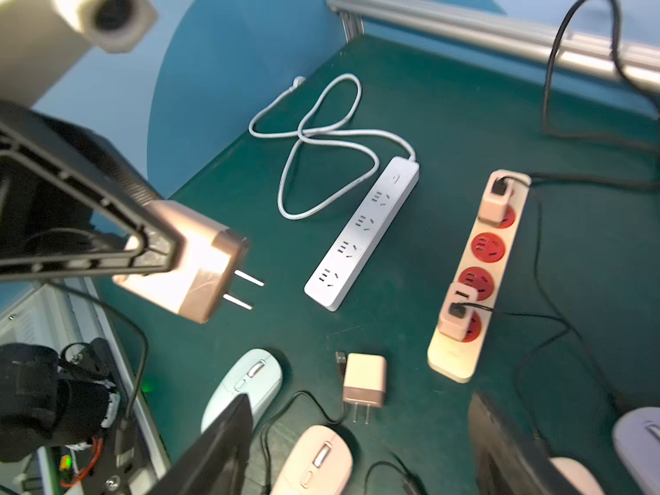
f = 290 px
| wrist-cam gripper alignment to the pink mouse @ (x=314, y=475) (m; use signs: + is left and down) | (0.037, 0.209) |
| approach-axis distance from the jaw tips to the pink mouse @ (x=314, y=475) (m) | 0.095 |
